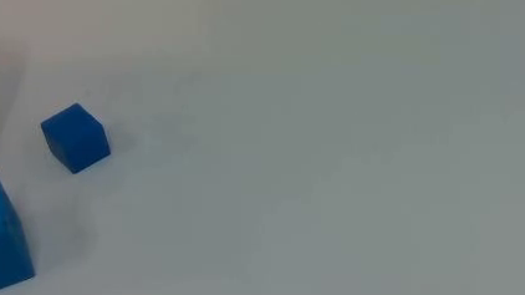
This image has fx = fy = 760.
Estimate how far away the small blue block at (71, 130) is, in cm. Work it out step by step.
Actual size: about 4.0 cm
Opposite edges: (61, 111), (91, 164)
Apparent size = sqrt((91 - 61)^2 + (164 - 111)^2) = 61 px
Distance from the camera = focal length * actual size / apparent size = 760 * 4.0 / 61 = 49.8 cm
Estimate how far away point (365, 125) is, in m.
0.544
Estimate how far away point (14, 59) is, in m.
0.588
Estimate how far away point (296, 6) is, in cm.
63.1
